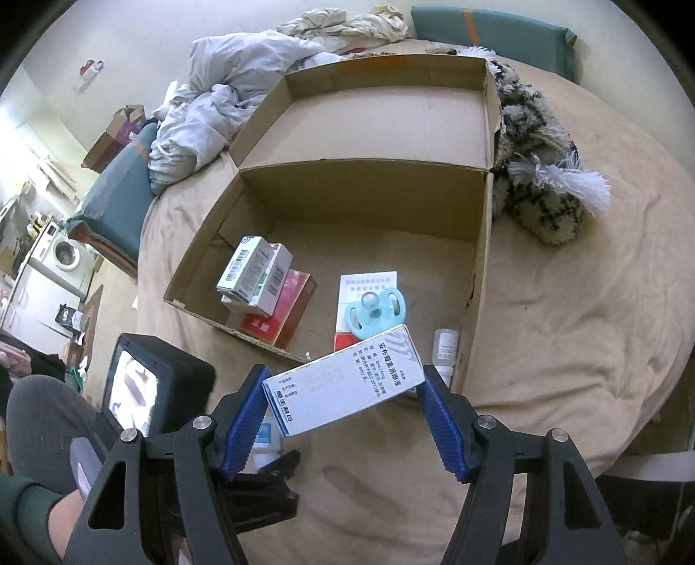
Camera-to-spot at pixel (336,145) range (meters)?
0.223

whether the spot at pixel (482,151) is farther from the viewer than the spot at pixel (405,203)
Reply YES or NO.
NO

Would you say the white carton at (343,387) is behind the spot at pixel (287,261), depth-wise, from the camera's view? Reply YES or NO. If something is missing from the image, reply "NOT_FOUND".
NO

